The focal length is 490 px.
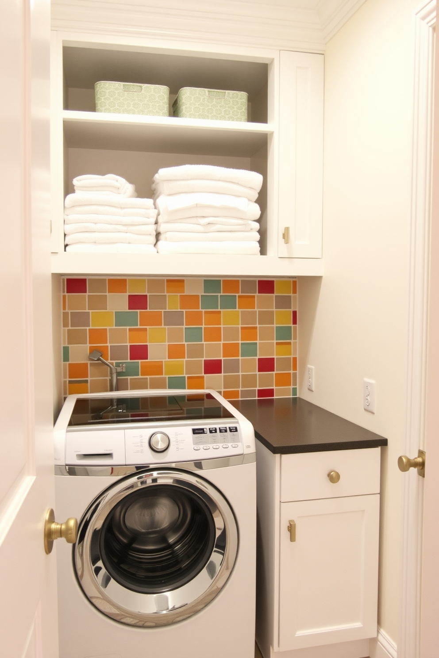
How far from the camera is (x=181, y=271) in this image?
1.92m

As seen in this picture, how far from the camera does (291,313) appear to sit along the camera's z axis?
8.02 ft

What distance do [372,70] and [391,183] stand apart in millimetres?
437

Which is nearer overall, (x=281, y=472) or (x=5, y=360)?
(x=5, y=360)

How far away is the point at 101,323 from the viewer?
2254mm

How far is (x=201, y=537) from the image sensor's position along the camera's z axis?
1.73 metres

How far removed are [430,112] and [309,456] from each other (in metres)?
1.13

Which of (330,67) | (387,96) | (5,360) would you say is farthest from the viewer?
(330,67)

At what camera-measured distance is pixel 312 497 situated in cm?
169

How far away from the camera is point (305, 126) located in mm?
2045

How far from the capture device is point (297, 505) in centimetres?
167

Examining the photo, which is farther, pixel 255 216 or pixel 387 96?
pixel 255 216

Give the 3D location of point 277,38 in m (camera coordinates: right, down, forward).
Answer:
(0.23, -1.17, 1.97)

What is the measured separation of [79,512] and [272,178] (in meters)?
1.46

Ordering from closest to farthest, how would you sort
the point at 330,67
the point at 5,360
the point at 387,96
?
the point at 5,360 → the point at 387,96 → the point at 330,67

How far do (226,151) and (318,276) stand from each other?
753 millimetres

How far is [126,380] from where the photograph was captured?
7.48ft

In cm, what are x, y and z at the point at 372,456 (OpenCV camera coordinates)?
(53, 44, 169)

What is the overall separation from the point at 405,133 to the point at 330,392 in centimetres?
105

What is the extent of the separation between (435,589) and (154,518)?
1.32 m

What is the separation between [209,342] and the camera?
7.73ft

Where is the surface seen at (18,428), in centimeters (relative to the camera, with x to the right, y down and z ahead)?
(-25, 12, 60)

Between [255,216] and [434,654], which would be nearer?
[434,654]
